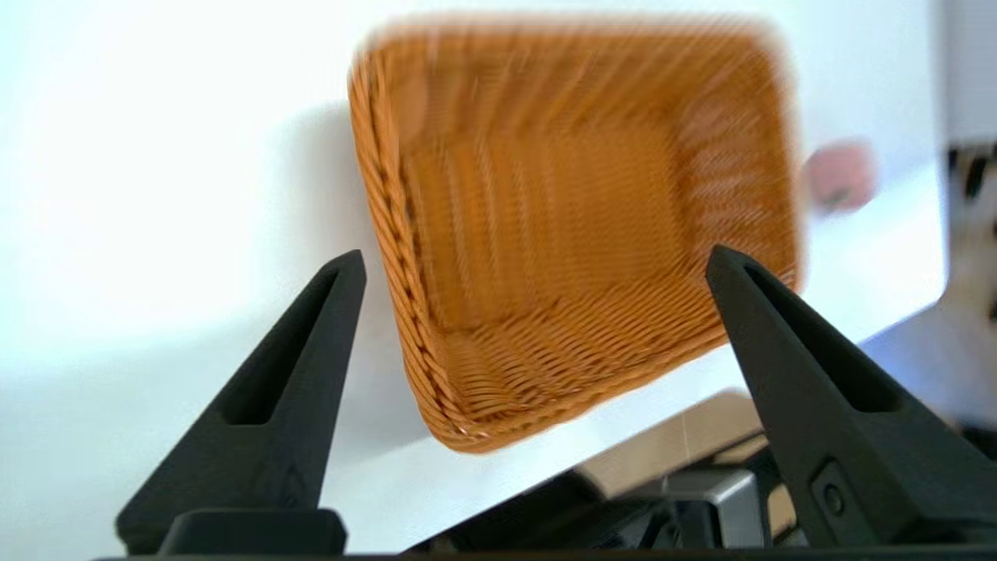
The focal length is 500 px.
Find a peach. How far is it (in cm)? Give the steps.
Location: (839, 174)
Edges: (834, 142), (847, 212)
Span in pixels = sqrt((847 - 834)^2 + (212 - 142)^2) = 71 px
Physical span: about 7.3 cm
Distance = focal length * physical span / span in pixels = 500 * 7.3 / 71 = 51.4 cm
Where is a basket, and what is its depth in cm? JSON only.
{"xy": [389, 234], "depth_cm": 21.2}
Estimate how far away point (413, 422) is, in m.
0.32
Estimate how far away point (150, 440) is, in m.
0.25
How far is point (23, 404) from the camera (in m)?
0.23
